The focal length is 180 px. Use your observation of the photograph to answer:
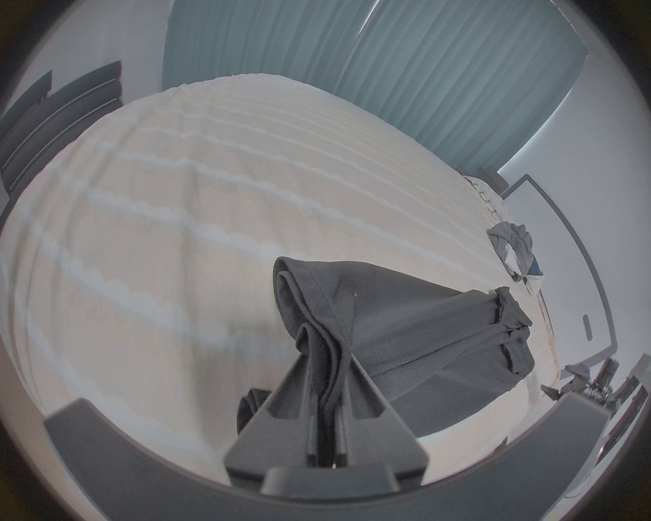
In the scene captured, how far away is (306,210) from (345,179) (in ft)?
0.367

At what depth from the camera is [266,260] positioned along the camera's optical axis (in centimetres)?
14.1

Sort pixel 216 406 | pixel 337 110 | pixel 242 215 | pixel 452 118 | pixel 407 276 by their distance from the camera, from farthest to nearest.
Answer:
pixel 452 118 > pixel 337 110 > pixel 407 276 > pixel 242 215 > pixel 216 406

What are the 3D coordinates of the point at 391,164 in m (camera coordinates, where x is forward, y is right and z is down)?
(0.396, 0.168, -0.243)

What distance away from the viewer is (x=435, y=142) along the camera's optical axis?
1178 mm

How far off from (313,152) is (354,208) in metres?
0.134

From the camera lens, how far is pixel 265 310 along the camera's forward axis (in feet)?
0.396

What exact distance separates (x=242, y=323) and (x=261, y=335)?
0.015m

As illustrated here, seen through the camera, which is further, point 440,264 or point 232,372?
point 440,264

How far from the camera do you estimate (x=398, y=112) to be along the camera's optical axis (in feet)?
3.460

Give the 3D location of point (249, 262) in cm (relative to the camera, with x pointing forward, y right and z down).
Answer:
(13.4, -6.0, 0.2)

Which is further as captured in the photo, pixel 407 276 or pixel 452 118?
pixel 452 118

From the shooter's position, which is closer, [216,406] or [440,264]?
[216,406]

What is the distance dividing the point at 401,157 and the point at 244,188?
532 mm

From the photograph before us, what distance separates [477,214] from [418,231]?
0.634 m

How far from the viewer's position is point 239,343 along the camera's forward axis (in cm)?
10.2

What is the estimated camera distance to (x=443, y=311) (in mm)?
178

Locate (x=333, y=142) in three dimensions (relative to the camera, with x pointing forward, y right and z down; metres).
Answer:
(0.327, 0.018, -0.248)

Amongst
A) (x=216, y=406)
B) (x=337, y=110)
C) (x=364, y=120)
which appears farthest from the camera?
(x=364, y=120)

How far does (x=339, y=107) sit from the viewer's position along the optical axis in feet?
2.032

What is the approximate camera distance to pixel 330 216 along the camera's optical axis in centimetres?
20.0

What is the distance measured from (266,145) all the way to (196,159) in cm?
10.7

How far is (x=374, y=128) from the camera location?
23.89 inches
